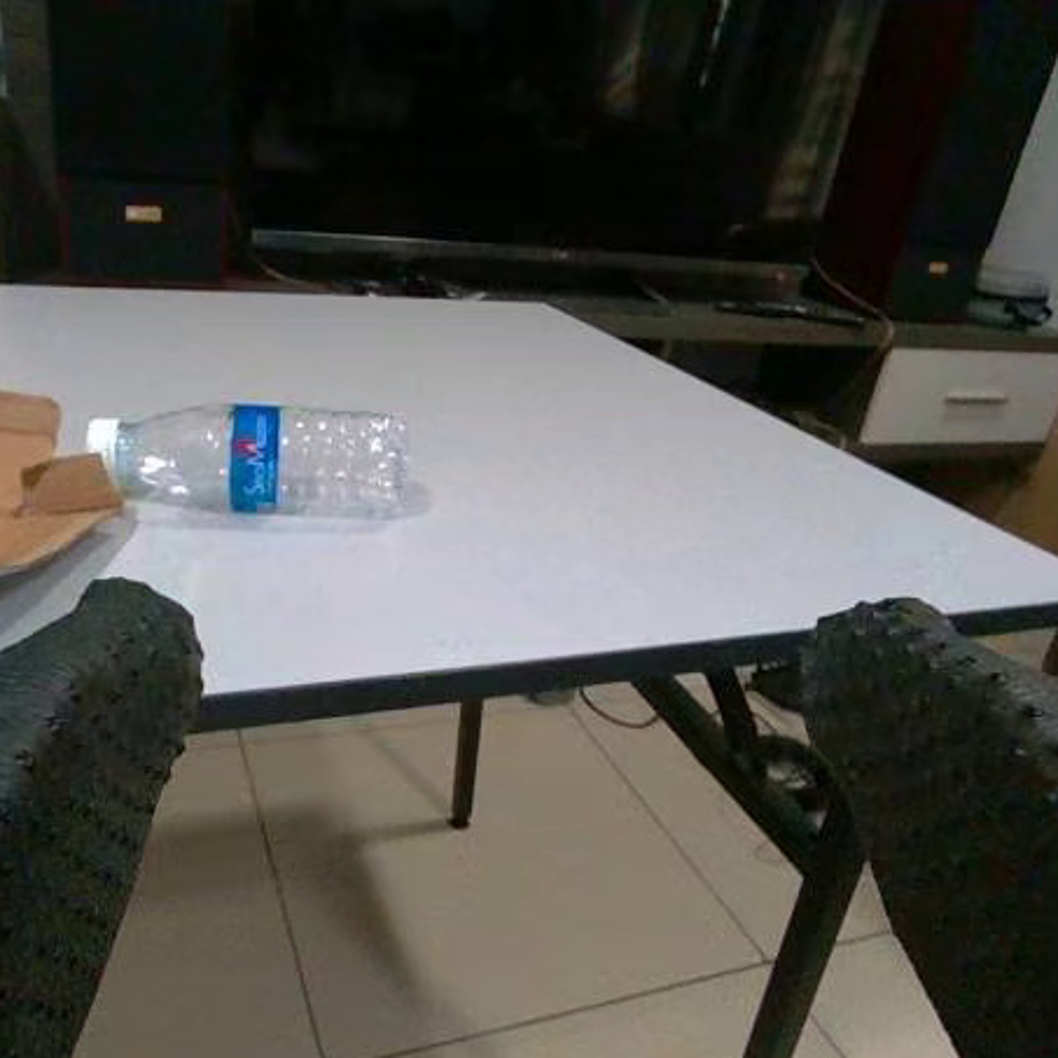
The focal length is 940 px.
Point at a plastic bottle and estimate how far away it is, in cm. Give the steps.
Location: (213, 456)
Endpoints: (98, 453), (404, 464)
Apparent size = sqrt((404 - 98)^2 + (464 - 453)^2) = 306 px
Physical size: about 14.8 cm
Distance = focal length * physical size / apparent size = 940 * 14.8 / 306 = 45.5 cm
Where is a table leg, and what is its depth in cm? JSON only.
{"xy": [468, 748], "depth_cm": 123.5}
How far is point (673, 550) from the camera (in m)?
0.482
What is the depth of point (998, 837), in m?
0.073
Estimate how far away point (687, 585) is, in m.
0.448
